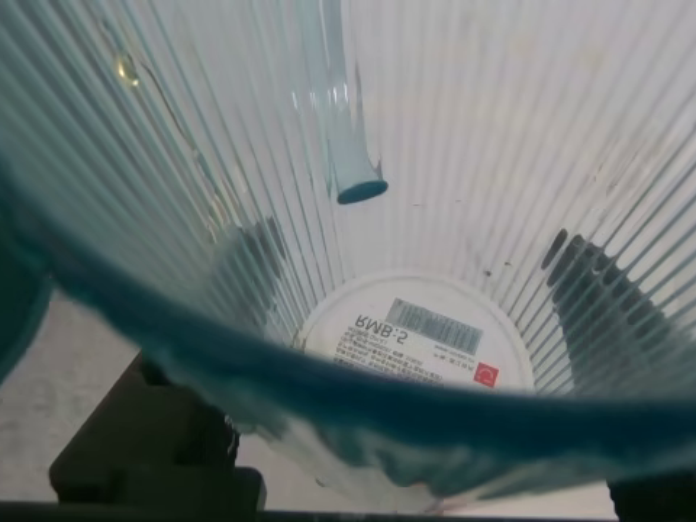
What's the depth of the spot at column 21, row 402 in this frame? Round it.
9 in
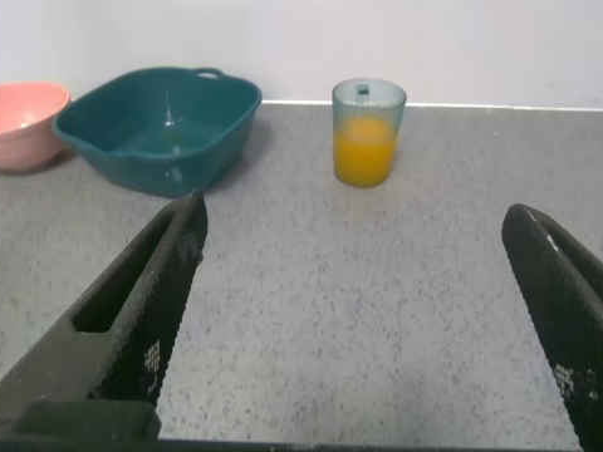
What's the depth of the cup located at column 368, row 132 in this frame? Round it.
18 in
